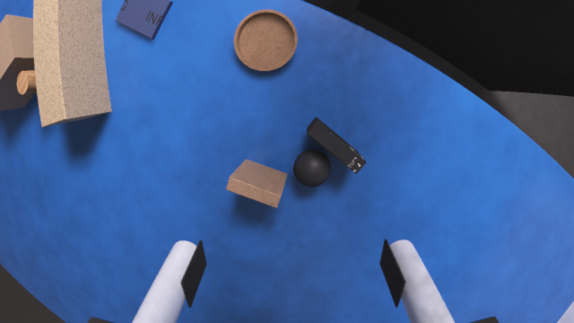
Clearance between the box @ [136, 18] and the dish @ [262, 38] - 94 millimetres
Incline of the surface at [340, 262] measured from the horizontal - 0 degrees
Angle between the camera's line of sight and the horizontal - 76 degrees
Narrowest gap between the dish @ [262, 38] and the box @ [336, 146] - 65 millimetres
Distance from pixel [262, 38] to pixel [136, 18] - 162 millimetres
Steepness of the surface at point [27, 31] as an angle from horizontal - 90 degrees
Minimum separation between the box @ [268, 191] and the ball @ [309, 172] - 10 millimetres
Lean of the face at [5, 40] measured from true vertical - 89 degrees
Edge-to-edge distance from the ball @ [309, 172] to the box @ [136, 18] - 222 millimetres
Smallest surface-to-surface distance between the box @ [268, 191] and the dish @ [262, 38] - 100 millimetres
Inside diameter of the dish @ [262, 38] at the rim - 61 millimetres
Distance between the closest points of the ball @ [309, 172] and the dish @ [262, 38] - 91 millimetres
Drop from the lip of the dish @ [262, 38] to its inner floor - 9 millimetres
